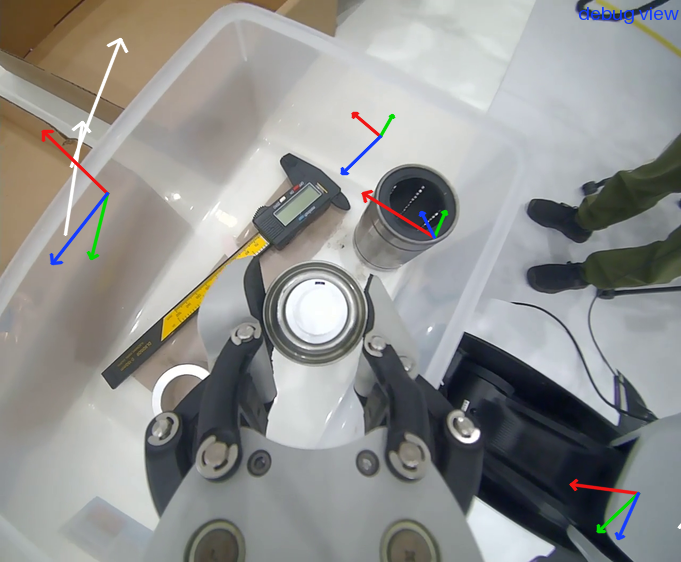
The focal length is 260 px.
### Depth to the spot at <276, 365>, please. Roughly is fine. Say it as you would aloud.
Twenty centimetres

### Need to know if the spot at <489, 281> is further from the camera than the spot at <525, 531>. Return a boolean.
True

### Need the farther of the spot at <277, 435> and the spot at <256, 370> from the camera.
The spot at <277, 435>

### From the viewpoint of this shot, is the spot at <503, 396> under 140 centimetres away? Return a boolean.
True

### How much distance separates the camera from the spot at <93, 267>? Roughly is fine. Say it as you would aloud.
Fifteen centimetres

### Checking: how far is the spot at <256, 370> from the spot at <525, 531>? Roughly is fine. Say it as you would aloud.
Eighty-two centimetres

